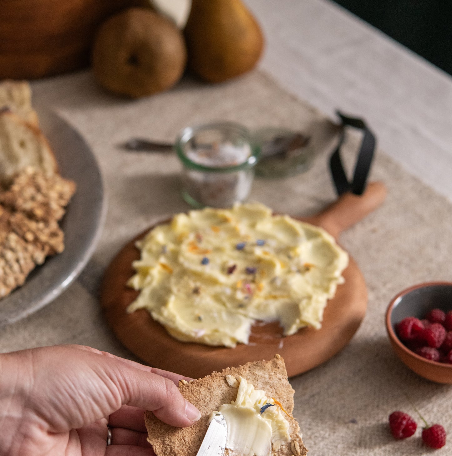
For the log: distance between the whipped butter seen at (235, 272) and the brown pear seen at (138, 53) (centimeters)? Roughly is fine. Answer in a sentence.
Measured in 3D, the distance from the whipped butter seen at (235, 272) to the brown pear seen at (138, 53) is 27 cm.
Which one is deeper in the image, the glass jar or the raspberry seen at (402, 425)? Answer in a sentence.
In terms of distance to the camera, between the raspberry seen at (402, 425) and the glass jar the larger belongs to the glass jar.
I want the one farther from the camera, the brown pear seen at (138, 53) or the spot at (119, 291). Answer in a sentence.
Comparing the spot at (119, 291) and the brown pear seen at (138, 53), the more distant object is the brown pear seen at (138, 53).
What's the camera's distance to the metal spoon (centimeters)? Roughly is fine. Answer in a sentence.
The depth of the metal spoon is 75 cm.
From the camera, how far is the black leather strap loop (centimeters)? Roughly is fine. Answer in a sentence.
Along the camera's viewing axis, the black leather strap loop is 69 cm out.
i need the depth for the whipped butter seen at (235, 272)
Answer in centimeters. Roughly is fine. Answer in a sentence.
Relative to the camera, the whipped butter seen at (235, 272) sits at a depth of 61 cm.
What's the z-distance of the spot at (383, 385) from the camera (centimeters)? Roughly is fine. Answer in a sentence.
From where the picture was taken, the spot at (383, 385) is about 58 cm away.
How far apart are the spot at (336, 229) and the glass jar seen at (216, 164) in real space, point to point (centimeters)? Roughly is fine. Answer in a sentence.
The spot at (336, 229) and the glass jar seen at (216, 164) are 11 cm apart.
